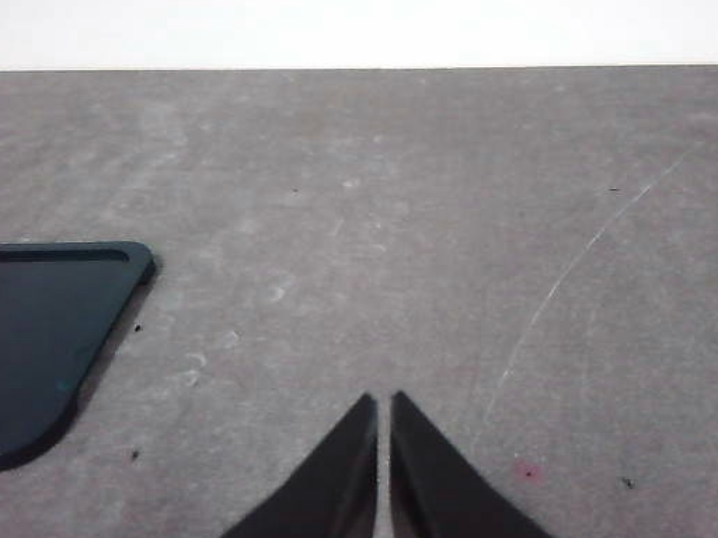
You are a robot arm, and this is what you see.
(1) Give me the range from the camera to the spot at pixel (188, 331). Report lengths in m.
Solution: Around 0.329 m
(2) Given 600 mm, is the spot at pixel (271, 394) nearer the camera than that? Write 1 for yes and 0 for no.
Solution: 1
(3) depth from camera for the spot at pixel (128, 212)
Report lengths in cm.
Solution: Around 43.6 cm
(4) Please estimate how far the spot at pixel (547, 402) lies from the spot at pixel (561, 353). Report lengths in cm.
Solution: Around 3.5 cm
